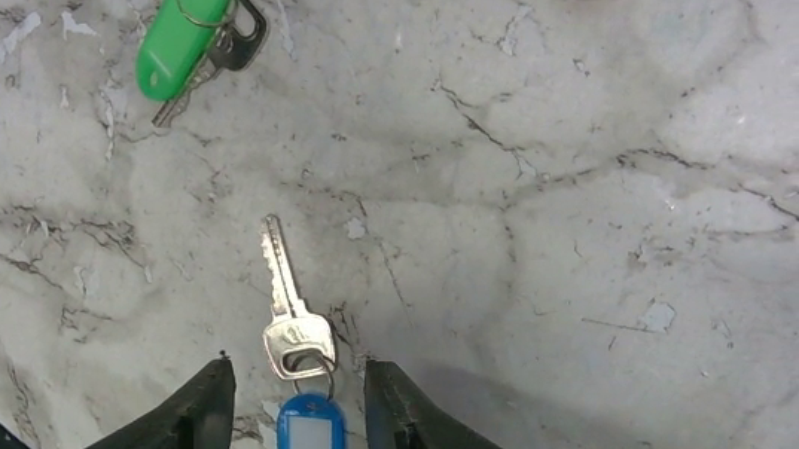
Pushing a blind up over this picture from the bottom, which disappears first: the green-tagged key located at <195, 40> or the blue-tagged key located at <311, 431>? the blue-tagged key
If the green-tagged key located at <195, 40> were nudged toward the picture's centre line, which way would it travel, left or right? right
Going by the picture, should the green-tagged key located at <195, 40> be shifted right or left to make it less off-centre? right
